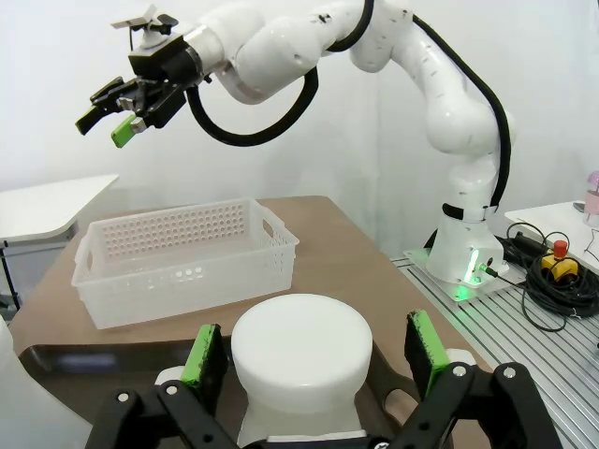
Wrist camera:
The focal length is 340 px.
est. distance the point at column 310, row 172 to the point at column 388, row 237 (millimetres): 518
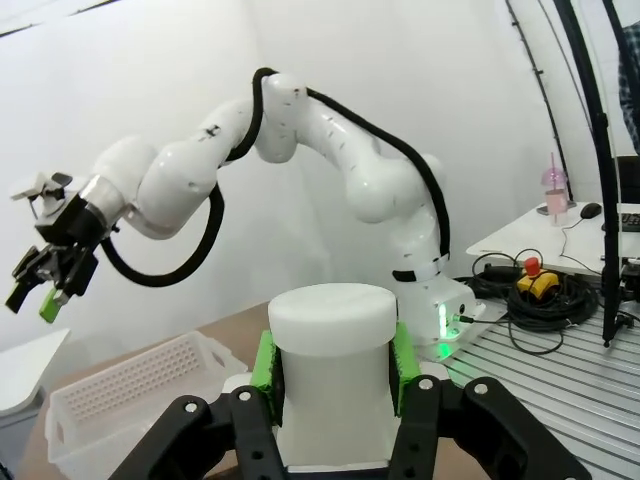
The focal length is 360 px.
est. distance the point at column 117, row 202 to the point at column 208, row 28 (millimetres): 1135
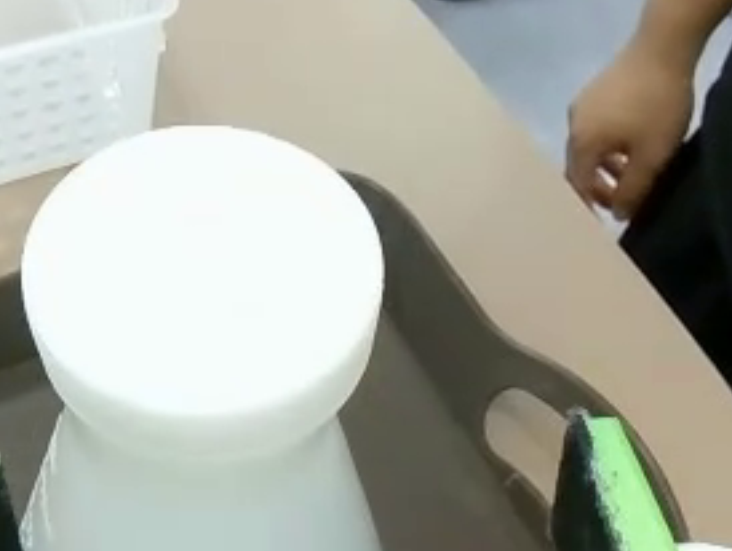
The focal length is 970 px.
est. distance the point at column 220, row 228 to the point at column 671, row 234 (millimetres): 479
